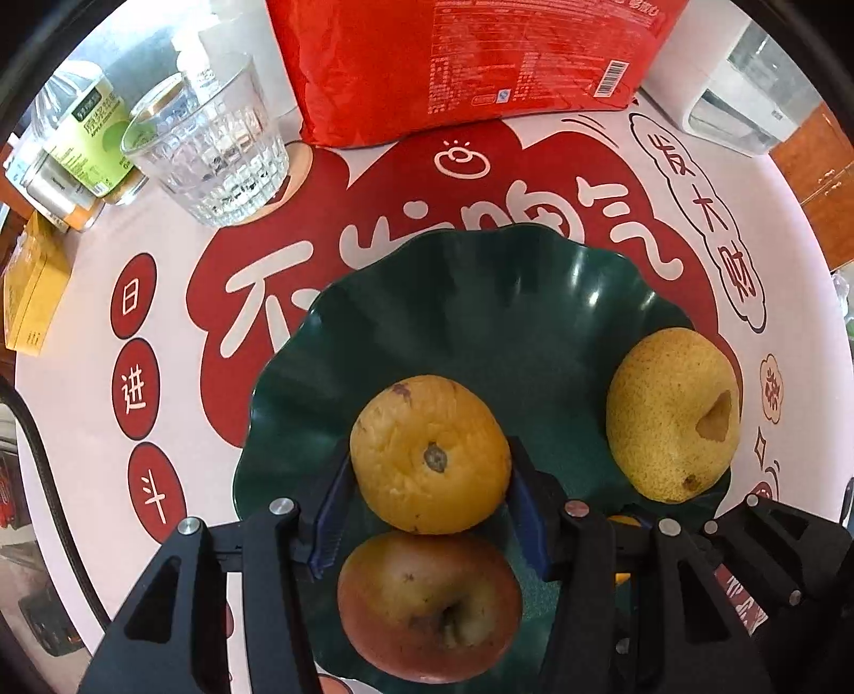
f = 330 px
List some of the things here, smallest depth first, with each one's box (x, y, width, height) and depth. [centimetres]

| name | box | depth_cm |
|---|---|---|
| red apple | [337, 532, 184, 152] | 7.5 |
| yellow pear | [606, 328, 134, 175] | 8.9 |
| clear glass cup | [122, 54, 166, 173] | 12.7 |
| dark green plate | [233, 224, 496, 470] | 13.7 |

